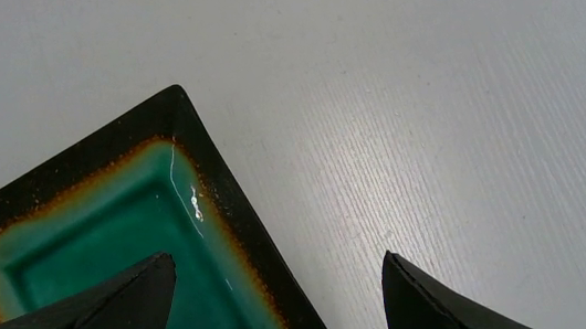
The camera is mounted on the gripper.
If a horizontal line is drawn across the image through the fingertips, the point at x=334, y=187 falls above it.
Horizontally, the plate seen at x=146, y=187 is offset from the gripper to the left.
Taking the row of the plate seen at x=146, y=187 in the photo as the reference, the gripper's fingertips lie below it.
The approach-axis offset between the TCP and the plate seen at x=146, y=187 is 112 millimeters.
